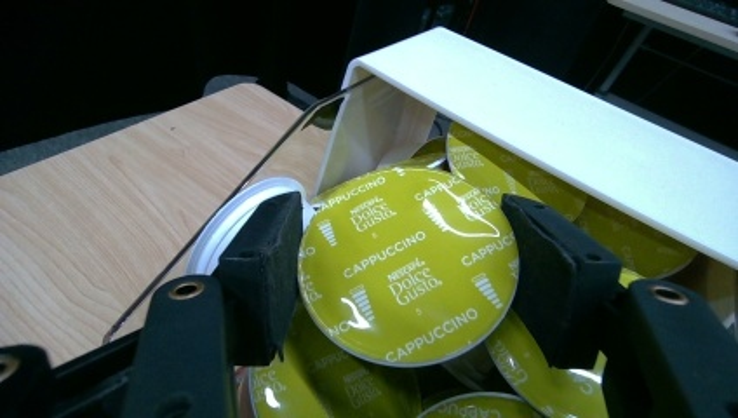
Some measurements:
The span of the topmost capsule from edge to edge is 5 centimetres.
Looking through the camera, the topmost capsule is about 9 centimetres away.
